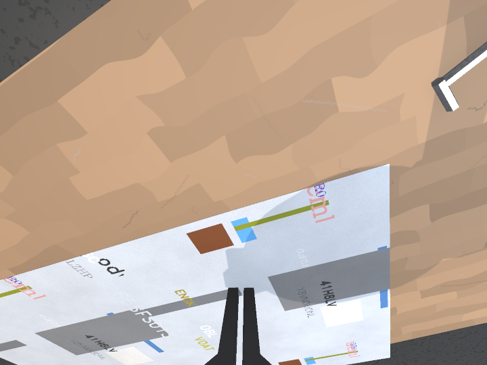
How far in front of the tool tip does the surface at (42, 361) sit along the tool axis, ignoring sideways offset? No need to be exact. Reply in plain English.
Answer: That'd be 1 centimetre.
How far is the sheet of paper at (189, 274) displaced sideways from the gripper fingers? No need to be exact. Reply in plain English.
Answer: 3 centimetres to the left to line up with the sheet of paper.
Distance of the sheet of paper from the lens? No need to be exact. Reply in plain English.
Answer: Approximately 13 centimetres.
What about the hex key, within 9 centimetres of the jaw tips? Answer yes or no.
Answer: No
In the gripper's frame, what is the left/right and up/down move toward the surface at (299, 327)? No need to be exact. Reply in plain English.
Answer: Slide 4 centimetres to the right and 5 centimetres down.
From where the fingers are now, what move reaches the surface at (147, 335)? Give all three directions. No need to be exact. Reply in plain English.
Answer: 7 centimetres to the left, 5 centimetres down and 1 centimetre forward, relative to the hand.
